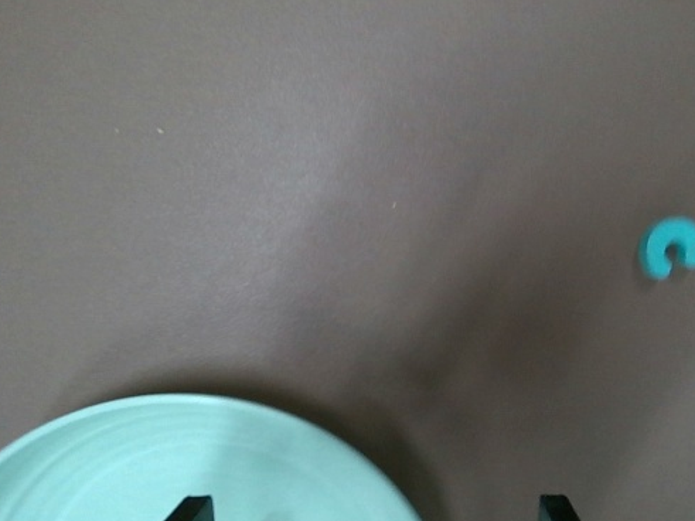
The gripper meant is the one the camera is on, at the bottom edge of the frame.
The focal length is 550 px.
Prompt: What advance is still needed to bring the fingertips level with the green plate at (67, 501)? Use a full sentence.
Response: The axial distance from the jaws to the green plate at (67, 501) is 4.8 cm.

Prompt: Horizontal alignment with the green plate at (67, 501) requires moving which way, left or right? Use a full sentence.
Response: In this image, the green plate at (67, 501) sits on the gripper's left.

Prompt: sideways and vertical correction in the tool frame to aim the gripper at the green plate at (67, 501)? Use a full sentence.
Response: Aligning the claw with the green plate at (67, 501) in the gripper's own frame takes 12.6 cm left and 2.2 cm down.

